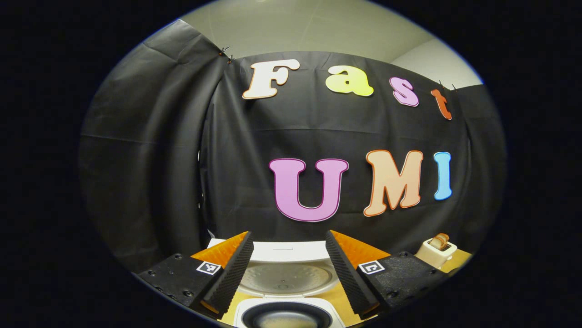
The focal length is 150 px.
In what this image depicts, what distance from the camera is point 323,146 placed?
0.546 metres

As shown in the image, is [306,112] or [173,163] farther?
[306,112]

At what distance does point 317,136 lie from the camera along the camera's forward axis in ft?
1.807

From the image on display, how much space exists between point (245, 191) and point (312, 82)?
2.051ft

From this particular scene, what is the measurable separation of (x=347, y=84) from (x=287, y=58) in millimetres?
388

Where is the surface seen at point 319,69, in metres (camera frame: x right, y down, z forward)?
(0.148, -0.550, 0.571)

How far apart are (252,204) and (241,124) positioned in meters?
0.395

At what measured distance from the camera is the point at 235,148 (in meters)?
0.577

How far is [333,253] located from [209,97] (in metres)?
0.741

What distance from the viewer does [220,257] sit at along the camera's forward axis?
0.080m

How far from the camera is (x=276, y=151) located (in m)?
0.579

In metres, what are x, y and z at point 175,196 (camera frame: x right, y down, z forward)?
(-0.405, 0.124, 0.385)

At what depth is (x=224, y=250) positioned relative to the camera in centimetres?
9.2

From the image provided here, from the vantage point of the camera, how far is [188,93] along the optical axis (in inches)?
16.43

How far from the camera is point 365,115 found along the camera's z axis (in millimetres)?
525

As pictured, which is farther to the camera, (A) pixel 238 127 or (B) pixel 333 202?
(A) pixel 238 127

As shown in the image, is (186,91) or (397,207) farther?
(397,207)

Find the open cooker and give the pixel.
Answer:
(286, 314)
